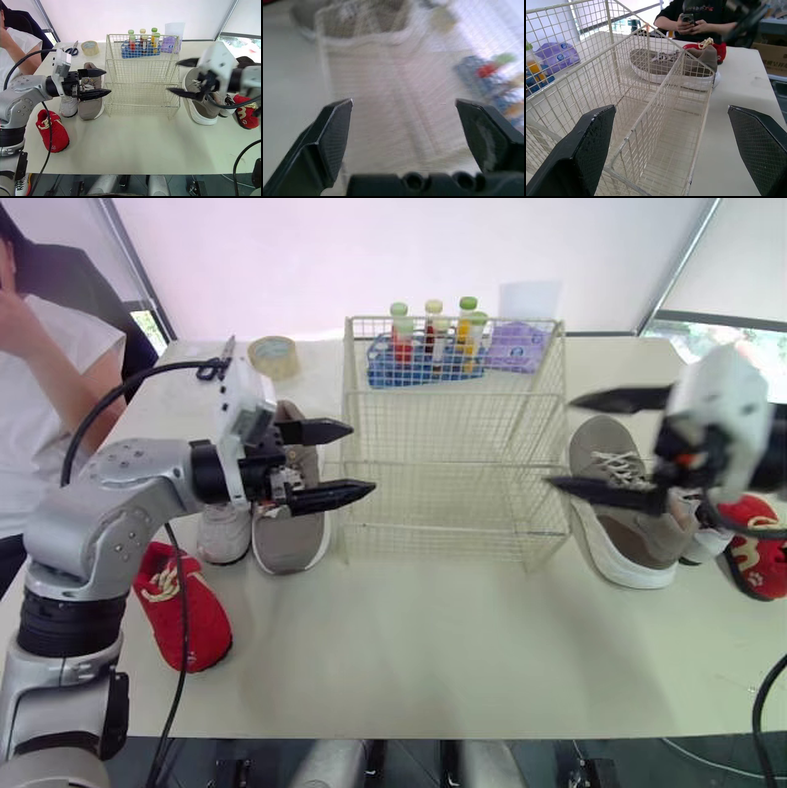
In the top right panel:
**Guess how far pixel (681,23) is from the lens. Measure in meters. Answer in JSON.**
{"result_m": 0.830}

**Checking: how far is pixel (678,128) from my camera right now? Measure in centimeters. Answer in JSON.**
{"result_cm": 33.8}

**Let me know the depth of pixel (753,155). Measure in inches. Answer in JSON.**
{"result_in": 2.9}

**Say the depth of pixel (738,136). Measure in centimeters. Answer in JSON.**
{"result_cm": 8.8}

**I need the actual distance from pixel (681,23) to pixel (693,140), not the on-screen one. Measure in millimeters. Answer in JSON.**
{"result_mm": 697}

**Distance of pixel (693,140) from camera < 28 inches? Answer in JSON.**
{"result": true}

